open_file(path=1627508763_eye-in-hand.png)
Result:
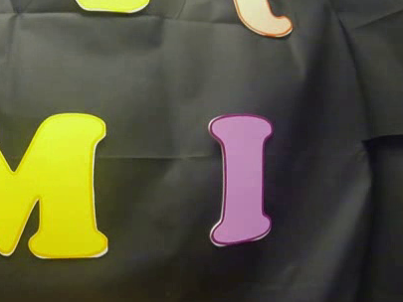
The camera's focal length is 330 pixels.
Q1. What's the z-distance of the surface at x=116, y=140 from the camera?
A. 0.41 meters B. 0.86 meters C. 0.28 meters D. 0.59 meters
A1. D

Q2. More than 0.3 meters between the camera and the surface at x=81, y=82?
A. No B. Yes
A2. B

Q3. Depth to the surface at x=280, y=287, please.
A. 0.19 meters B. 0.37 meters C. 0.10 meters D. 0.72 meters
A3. D

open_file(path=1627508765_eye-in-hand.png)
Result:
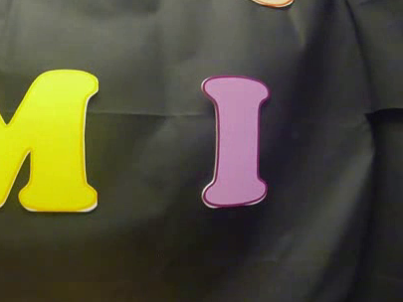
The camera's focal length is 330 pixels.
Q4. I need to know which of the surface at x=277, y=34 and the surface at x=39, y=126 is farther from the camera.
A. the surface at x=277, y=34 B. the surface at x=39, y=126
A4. A

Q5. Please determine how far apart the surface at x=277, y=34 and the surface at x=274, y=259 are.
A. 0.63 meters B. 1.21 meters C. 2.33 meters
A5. A

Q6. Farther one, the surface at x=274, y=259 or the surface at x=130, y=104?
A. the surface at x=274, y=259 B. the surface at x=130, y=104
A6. A

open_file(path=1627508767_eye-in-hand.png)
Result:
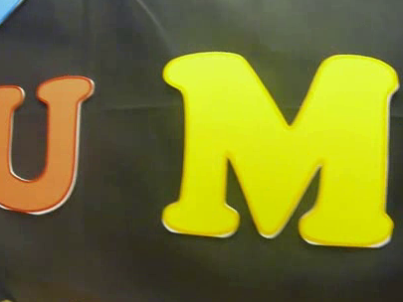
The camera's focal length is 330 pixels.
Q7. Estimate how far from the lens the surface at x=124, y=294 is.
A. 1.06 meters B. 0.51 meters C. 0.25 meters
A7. B

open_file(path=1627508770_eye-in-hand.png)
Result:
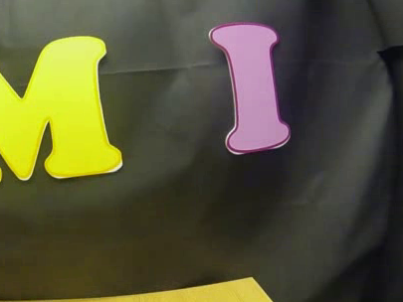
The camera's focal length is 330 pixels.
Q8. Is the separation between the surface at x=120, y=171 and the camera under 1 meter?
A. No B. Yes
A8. B

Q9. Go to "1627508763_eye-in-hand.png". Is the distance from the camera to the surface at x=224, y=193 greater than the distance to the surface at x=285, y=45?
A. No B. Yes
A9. A

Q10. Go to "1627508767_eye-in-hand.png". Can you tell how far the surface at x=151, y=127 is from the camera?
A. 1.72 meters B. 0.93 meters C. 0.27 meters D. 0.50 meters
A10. D

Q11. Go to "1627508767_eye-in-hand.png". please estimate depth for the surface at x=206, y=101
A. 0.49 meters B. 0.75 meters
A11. A

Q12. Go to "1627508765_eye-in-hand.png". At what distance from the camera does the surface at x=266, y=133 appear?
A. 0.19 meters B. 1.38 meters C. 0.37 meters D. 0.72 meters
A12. D

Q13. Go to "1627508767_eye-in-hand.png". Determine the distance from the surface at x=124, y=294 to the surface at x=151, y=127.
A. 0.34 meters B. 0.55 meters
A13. A

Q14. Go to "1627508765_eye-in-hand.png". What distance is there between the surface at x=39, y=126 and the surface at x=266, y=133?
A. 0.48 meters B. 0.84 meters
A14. A

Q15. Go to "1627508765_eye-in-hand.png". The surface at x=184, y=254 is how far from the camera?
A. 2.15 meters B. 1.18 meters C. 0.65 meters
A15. C

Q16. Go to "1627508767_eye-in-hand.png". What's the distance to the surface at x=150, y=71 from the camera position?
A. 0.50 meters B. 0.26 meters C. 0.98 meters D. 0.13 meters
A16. A

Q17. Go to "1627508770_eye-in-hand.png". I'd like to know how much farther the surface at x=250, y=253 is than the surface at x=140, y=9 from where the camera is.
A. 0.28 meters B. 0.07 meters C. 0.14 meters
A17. C

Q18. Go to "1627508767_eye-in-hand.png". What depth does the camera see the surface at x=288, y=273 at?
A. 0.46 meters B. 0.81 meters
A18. A

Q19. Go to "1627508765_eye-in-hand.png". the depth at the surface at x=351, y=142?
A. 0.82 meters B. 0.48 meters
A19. A

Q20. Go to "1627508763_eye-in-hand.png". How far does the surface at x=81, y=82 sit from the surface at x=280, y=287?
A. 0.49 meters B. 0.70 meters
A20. B

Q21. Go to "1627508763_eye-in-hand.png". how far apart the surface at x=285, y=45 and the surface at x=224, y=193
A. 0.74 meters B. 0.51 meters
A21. B

